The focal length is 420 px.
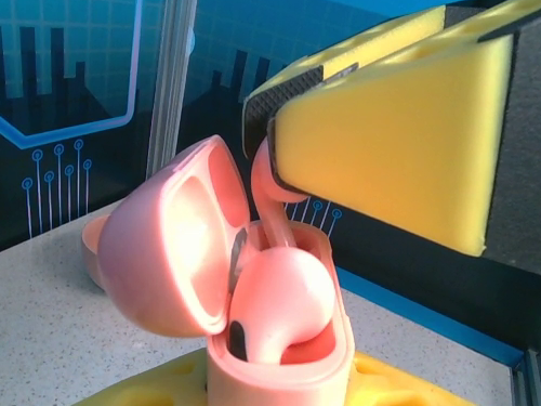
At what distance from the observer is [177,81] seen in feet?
2.50

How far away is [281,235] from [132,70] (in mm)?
690

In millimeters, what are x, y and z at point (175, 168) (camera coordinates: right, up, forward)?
(-15, 5, 67)

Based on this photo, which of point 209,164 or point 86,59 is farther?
point 86,59

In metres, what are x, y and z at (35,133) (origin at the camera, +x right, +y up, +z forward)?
(-0.323, 0.095, 0.577)

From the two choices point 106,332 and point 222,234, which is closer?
point 222,234

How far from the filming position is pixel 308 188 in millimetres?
79

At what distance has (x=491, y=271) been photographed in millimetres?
650

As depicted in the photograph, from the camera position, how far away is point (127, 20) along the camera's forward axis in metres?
0.65

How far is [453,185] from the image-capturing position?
6.8 centimetres

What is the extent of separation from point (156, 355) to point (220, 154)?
462 mm

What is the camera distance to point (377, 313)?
658 millimetres

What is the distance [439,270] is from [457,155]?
67.7 centimetres

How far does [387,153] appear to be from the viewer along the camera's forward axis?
0.07m

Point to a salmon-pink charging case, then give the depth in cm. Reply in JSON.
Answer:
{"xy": [274, 394], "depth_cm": 5.2}

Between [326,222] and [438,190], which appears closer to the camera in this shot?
[438,190]

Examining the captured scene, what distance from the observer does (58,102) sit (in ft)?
1.95

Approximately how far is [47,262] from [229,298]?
61.1cm
